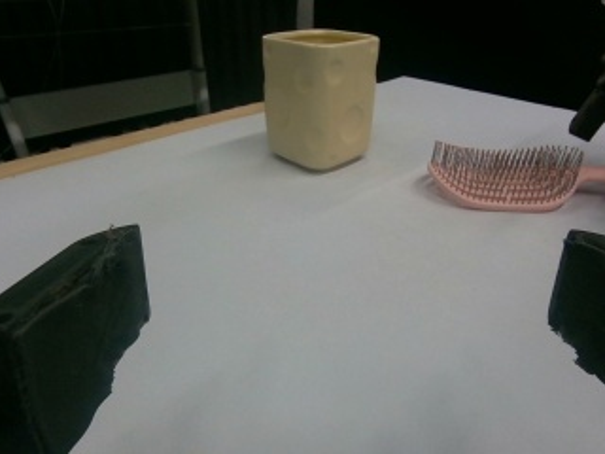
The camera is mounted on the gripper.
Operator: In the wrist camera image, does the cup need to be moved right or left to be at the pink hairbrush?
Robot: right
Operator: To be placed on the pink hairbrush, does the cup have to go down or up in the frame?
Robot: down
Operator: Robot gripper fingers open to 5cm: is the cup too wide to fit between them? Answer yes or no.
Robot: yes
